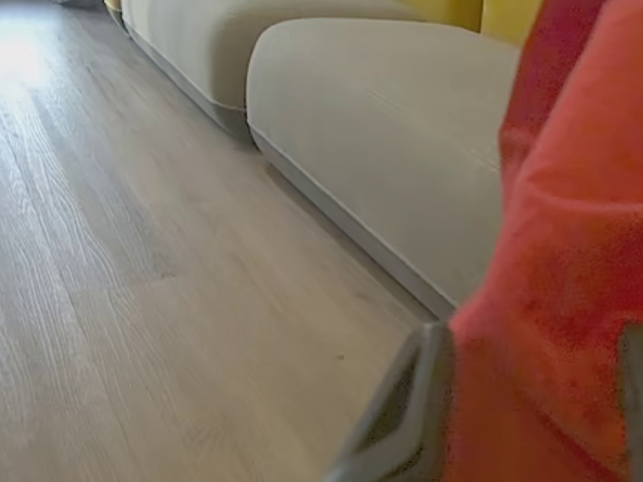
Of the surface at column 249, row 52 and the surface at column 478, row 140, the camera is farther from the surface at column 249, row 52.
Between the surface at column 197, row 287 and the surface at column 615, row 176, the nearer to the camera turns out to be the surface at column 615, row 176.
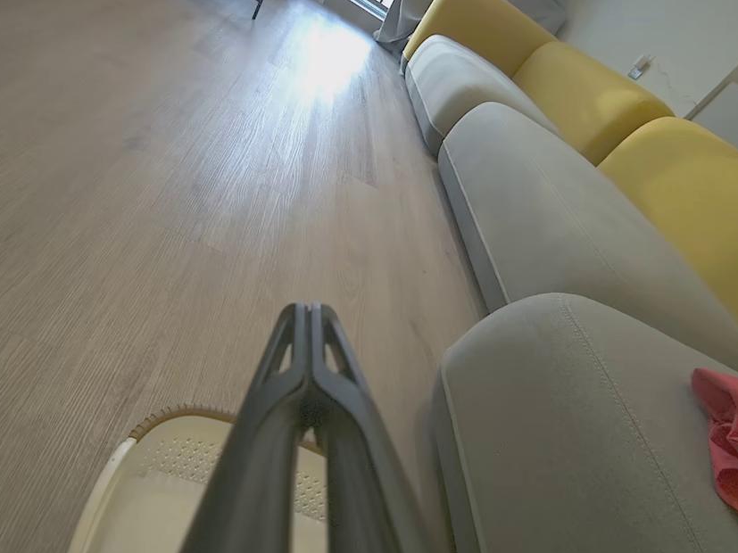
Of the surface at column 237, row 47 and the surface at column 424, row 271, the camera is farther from the surface at column 237, row 47.
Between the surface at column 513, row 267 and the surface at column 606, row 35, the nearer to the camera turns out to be the surface at column 513, row 267.
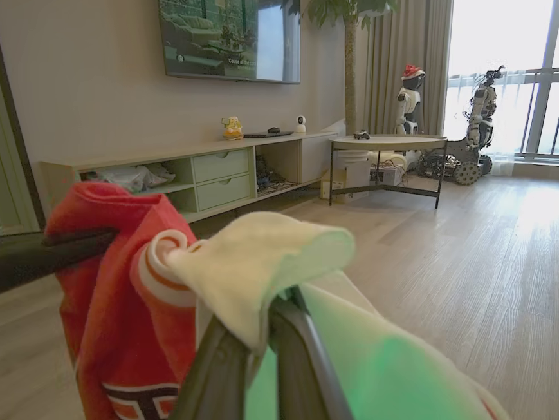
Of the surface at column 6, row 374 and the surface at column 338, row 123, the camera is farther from the surface at column 338, row 123.
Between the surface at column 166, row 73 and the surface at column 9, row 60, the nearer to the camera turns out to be the surface at column 9, row 60.
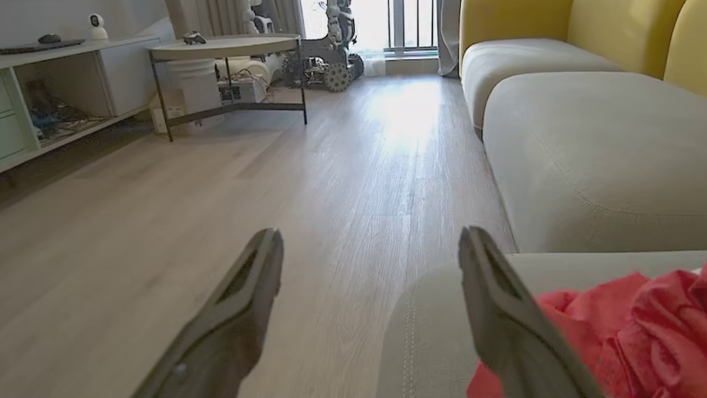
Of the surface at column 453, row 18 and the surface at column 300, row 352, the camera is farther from the surface at column 453, row 18.
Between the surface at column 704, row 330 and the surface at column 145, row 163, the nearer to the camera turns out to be the surface at column 704, row 330.
